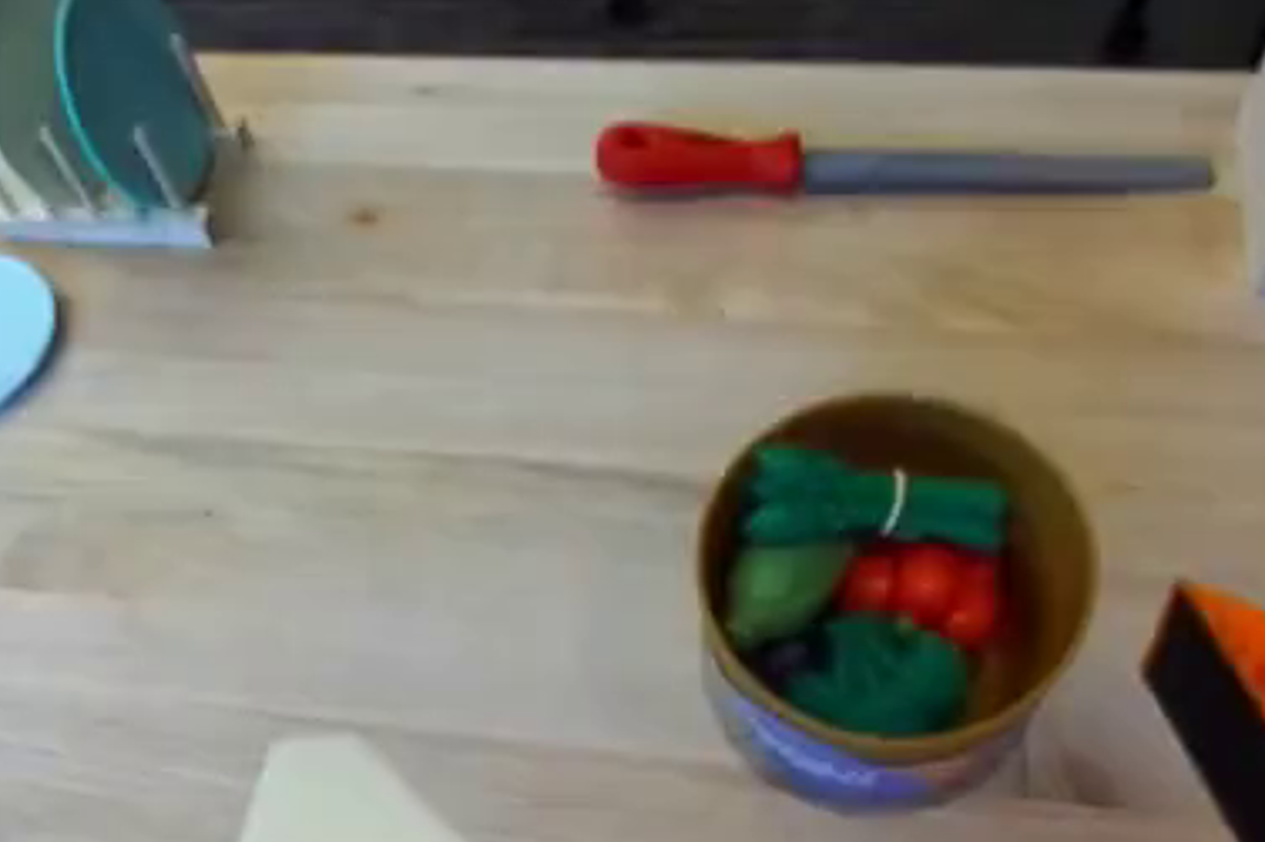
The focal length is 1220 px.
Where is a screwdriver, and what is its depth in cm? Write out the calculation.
Position in the image: (662, 162)
Edge pixels: (598, 157), (1135, 157)
Apparent span = 1135 - 598 = 537 px
Real span ≈ 27.1 cm
Depth = focal length · real span / apparent span = 1220 · 27.1 / 537 = 61.6 cm
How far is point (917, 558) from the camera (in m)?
0.458
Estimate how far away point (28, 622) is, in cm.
56.9
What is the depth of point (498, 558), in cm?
55.8
